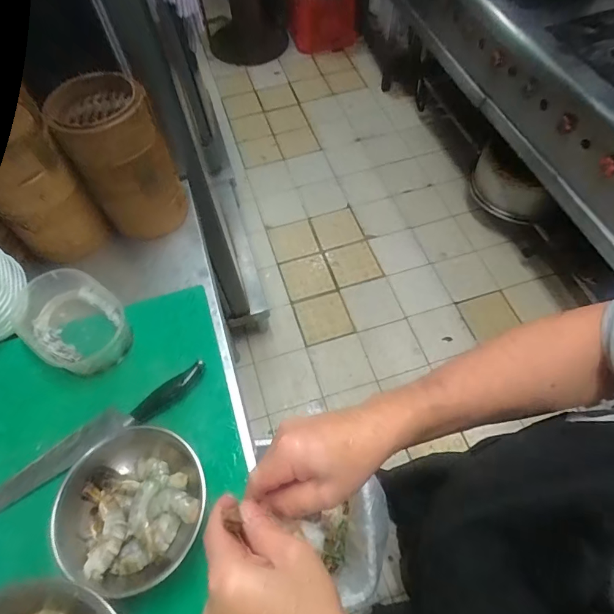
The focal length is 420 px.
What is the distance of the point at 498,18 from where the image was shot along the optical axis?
3.658ft

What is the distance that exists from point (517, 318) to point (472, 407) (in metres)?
1.429

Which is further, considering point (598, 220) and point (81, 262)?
point (598, 220)

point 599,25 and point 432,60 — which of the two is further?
point 432,60

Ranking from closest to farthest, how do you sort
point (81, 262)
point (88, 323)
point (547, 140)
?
point (88, 323) < point (81, 262) < point (547, 140)

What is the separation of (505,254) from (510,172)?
37.0cm

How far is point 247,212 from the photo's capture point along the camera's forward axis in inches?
71.81

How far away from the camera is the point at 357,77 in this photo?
8.284ft

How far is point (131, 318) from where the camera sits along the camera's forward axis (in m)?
0.683

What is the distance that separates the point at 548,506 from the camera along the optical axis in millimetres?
257

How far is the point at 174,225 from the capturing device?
0.775m

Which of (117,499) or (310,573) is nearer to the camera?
(310,573)

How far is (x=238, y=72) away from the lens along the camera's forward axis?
7.837ft

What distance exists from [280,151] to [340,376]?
1.315 metres

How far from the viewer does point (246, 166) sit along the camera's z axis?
206.7 centimetres

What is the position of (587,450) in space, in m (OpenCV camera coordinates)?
(0.185, 0.094, 0.275)

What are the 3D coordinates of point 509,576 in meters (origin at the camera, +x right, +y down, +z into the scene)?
(0.132, 0.176, 0.272)

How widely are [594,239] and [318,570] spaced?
112.2 cm

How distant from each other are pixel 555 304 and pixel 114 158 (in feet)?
5.308

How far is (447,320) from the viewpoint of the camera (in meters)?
1.625

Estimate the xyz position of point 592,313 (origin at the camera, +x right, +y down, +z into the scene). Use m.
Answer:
(0.247, 0.006, 0.360)

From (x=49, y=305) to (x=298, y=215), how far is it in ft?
4.375

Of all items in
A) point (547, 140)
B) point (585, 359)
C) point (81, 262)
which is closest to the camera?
point (585, 359)
